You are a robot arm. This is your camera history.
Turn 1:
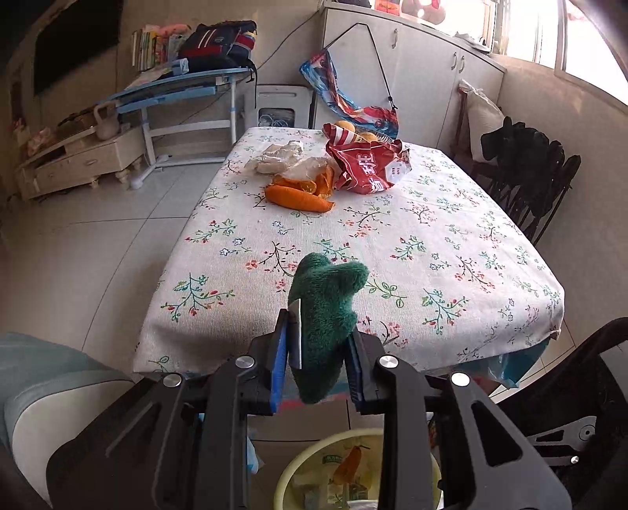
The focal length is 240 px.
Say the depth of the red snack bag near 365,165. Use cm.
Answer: 30.6
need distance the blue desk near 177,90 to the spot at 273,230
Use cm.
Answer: 110.2
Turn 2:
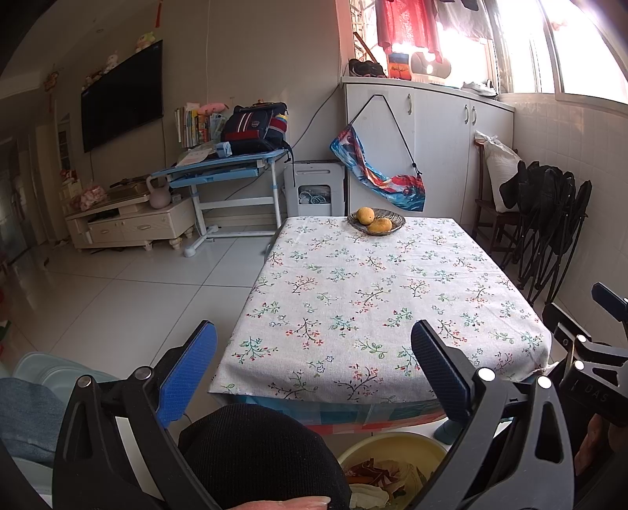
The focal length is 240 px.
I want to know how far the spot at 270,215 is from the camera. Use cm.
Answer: 171.3
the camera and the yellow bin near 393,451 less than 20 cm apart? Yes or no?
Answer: no
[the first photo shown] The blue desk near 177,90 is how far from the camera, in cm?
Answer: 79.9
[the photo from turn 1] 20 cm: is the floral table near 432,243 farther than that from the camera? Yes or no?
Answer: yes
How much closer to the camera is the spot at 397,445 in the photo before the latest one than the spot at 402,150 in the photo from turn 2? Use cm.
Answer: 120.9
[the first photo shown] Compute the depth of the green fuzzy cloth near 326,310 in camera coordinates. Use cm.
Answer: 9.9
